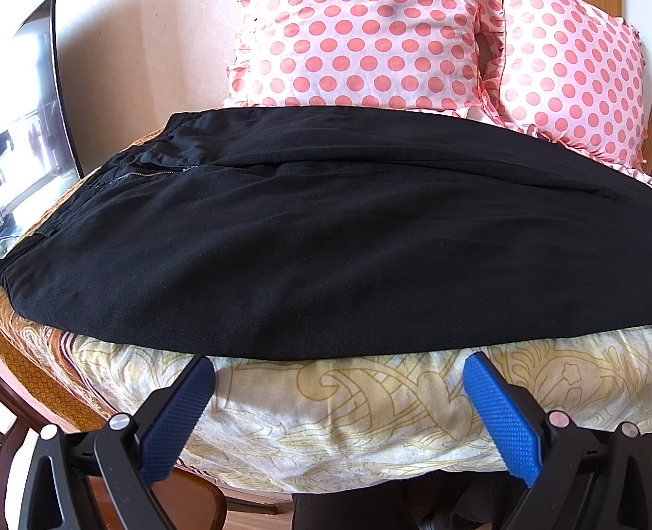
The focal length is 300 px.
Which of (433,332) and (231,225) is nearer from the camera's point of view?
(433,332)

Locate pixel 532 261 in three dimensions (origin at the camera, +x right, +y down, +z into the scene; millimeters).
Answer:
(125, -3, 150)

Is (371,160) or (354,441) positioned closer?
(354,441)

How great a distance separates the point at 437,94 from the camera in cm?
41.2

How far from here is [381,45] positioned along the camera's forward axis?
1.266 feet

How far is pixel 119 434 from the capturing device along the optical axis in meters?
0.056

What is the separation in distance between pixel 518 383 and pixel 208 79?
0.748m

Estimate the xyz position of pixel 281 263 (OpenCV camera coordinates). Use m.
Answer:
(-0.022, -0.001, 0.150)

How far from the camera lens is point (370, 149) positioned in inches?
10.01

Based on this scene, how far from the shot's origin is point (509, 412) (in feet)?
0.222

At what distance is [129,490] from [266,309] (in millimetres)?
95

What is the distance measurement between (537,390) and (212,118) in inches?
19.53

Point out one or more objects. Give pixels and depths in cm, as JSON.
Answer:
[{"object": "flat black pants", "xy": [342, 249], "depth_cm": 16.1}]

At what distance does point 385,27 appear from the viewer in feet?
1.215

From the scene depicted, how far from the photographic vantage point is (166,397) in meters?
0.077

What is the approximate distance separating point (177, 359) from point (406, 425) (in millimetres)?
99

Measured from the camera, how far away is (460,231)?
0.173 meters

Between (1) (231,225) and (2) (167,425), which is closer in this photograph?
(2) (167,425)
